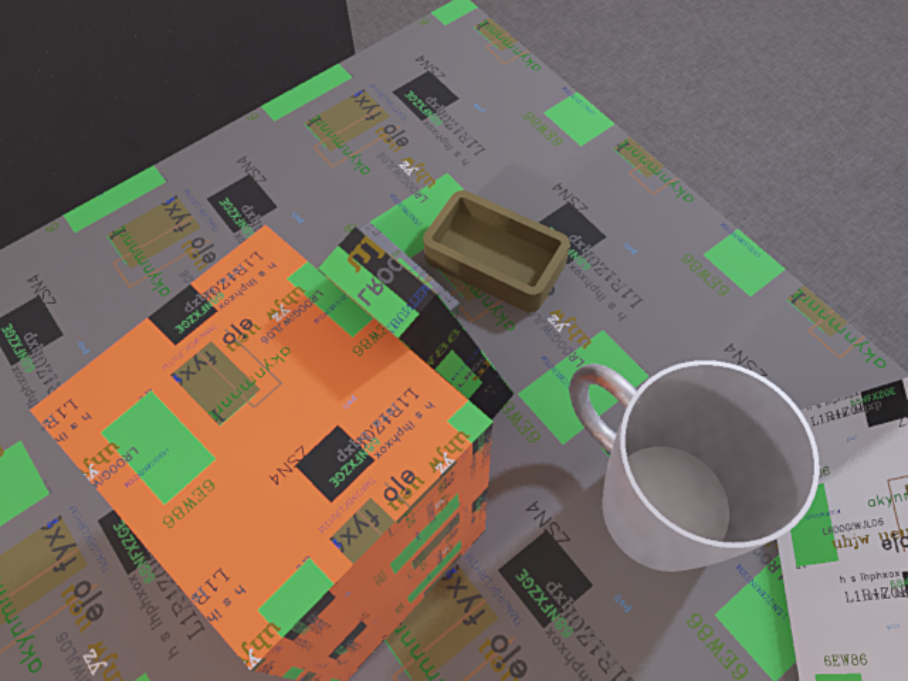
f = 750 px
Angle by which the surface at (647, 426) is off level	85 deg
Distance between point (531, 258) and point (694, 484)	170 millimetres
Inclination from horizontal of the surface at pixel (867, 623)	53 deg
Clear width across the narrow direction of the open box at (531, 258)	38 millimetres
